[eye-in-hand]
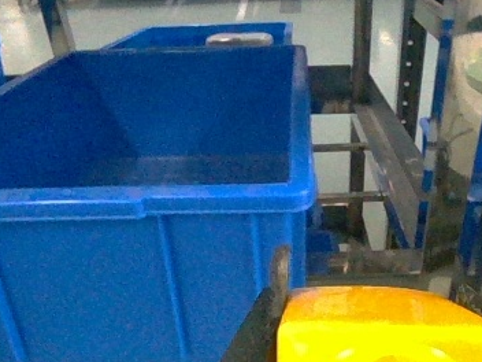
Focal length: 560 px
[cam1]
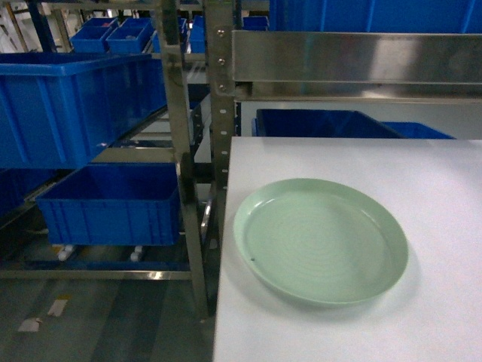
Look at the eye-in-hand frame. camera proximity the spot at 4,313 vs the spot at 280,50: the spot at 4,313
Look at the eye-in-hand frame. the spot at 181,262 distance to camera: 41.6cm
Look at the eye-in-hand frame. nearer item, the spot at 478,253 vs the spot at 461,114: the spot at 461,114
